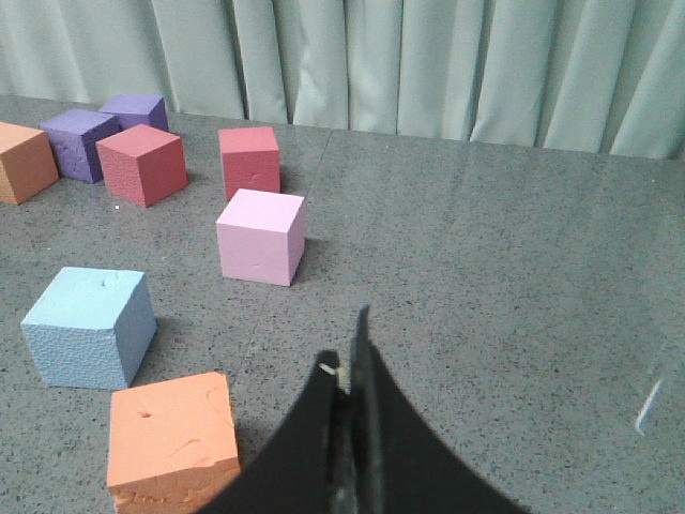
L/R of the big orange cube located at column 172, row 434 w.r.t. gripper: Left.
the big orange cube located at column 172, row 434 forward offset from the jaw tips along the gripper's pointing direction: 13.0 centimetres.
